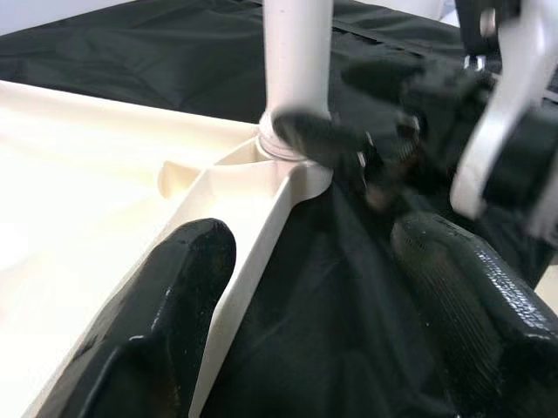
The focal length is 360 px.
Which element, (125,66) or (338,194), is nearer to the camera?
(338,194)

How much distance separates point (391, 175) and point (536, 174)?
5.9cm

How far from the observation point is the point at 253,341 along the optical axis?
170mm

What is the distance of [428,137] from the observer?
0.530 feet

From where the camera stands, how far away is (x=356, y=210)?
8.78 inches

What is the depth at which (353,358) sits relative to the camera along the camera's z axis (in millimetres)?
165

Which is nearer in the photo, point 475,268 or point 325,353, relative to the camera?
point 475,268

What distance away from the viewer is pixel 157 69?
359 mm

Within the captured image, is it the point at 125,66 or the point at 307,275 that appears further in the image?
the point at 125,66

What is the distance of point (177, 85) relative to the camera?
12.96 inches

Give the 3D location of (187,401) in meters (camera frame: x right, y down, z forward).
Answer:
(-0.018, 0.037, 0.067)

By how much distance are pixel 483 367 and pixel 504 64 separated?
0.398ft

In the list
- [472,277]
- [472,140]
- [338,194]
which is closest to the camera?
[472,277]

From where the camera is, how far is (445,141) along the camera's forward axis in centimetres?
15.5

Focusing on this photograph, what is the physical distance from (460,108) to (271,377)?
0.467 ft

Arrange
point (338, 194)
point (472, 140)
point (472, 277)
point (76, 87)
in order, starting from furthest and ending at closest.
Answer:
point (76, 87) → point (338, 194) → point (472, 140) → point (472, 277)

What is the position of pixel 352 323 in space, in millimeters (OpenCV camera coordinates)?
(35, 57, 176)

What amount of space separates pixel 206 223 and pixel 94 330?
42 millimetres

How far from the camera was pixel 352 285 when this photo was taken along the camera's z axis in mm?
190

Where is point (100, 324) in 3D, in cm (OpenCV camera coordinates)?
(-3.1, 2.0, 6.1)

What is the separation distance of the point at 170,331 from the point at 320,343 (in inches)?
4.86

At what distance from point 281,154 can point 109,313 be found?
152 millimetres

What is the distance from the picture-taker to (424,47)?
438mm
